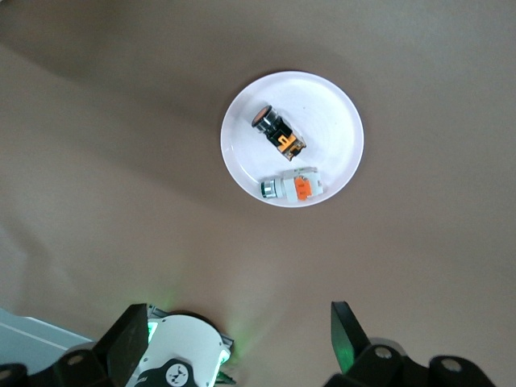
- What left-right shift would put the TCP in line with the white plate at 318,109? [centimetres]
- About 9 centimetres right, I think.
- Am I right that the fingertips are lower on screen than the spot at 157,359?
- No.
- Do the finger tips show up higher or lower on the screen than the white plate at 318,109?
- In the shot, the finger tips appear lower than the white plate at 318,109.
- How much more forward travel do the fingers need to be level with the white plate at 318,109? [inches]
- I'd say 10 inches.
